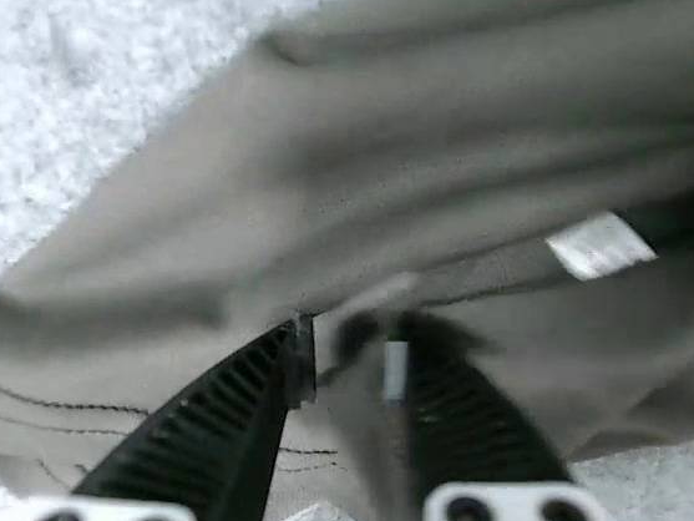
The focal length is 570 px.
Operator: Tell me: the spot at 148,368 or the spot at 383,150, which is nearer the camera?
Robot: the spot at 383,150
Operator: Tell me: the spot at 91,393 or the spot at 646,212, which is nearer the camera?
Robot: the spot at 646,212
Operator: Tell me: the spot at 102,425 or the spot at 299,233, which is nearer the camera?
Robot: the spot at 299,233
Operator: Where along the depth axis is the spot at 411,221, counting from the camera in centimeters?
Robot: 12.2 cm
